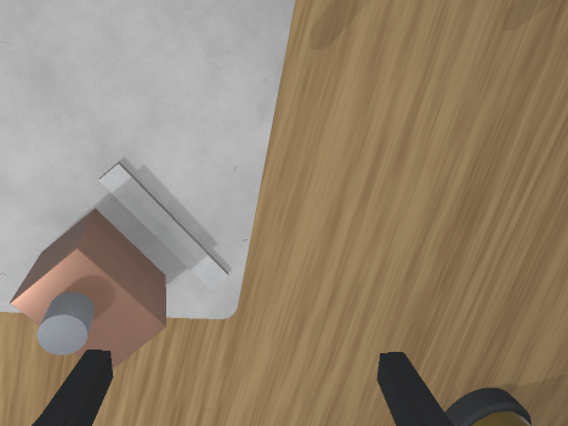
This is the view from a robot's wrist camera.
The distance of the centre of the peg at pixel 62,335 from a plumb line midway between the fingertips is 8.6cm.
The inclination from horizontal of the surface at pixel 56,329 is 0 degrees.
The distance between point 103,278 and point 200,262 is 8.0cm.
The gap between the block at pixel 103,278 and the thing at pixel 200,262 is 1.6cm.
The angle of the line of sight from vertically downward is 26 degrees.
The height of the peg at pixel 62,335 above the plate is 2.0cm.
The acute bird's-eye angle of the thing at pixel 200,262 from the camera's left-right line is 53 degrees.
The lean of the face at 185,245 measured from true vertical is 90 degrees.
